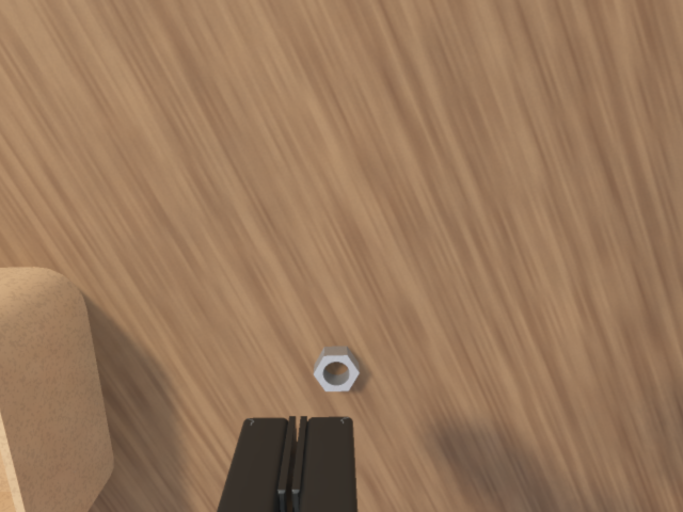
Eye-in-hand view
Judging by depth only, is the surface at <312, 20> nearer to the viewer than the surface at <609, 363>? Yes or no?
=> Yes
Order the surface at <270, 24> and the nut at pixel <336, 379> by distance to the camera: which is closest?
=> surface at <270, 24>
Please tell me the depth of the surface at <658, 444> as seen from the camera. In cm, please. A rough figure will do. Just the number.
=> 21
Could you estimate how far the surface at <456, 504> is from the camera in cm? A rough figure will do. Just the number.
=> 22
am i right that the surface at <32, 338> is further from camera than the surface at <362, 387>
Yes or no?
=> No
